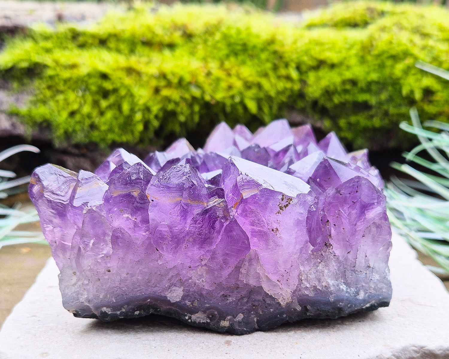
**Question:** Give the depth of the mineral specimen relative to the camera. Report lengths in m.
**Answer:** 0.184

**Question:** Of the spot at pixel [78, 226] and the spot at pixel [332, 146], which one is farther from the camera?
**Answer:** spot at pixel [332, 146]

**Question:** Does the spot at pixel [129, 215] lie beyond 0.4 m of the camera?
**Answer:** No

**Question:** Estimate the camera's range to the spot at pixel [76, 299]. Report lengths in m.
**Answer:** 0.188

